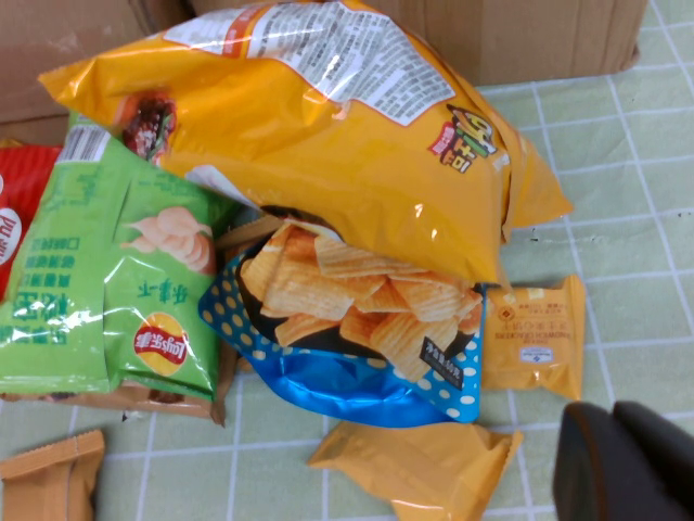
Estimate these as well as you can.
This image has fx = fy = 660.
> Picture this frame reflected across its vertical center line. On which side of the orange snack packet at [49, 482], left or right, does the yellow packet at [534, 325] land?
Left
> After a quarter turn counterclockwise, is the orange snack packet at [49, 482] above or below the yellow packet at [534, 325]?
Below
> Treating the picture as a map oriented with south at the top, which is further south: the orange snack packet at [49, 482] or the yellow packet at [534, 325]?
The yellow packet
